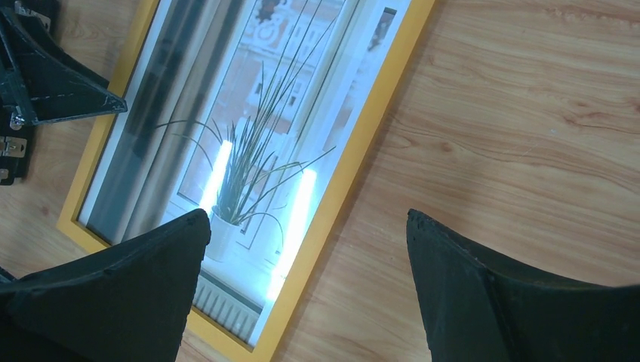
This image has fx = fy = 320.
- is the camera less than 80 centimetres away from the point at <259, 267>
Return JSON.
- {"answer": true}
- What depth does the camera see the point at <60, 67> at, in cm? Return JSON.
- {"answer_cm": 30.8}
- Can you tell how far the point at <87, 281> is from the camera, in cm? Return JSON.
- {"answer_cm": 7.3}
